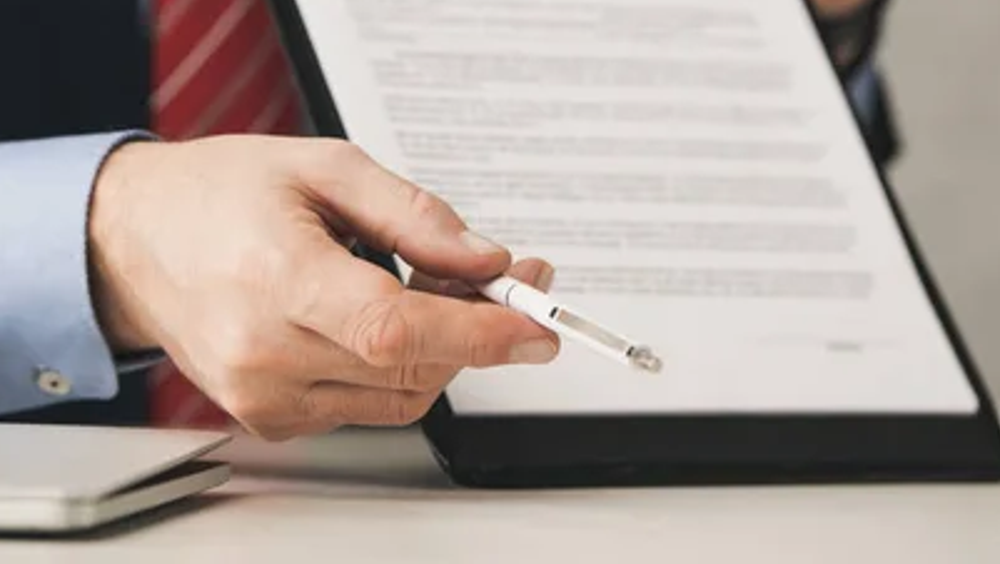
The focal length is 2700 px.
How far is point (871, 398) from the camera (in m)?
0.94
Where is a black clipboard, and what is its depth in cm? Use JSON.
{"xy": [614, 435], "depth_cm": 89.4}
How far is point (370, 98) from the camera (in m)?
0.93
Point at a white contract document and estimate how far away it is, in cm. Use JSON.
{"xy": [592, 63], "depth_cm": 97.1}
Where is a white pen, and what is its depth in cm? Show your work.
Location: (569, 323)
Edge pixels: (477, 285), (662, 368)
Size in the image = √((662 − 477)² + (368 − 285)²) = 203 px
Physical size ≈ 5.9 cm
Distance from the camera = focal length × physical size ÷ size in the image = 2700 × 5.9 ÷ 203 = 78.5 cm
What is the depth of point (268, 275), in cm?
80.6
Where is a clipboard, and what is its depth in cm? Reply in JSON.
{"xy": [345, 91], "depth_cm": 92.5}
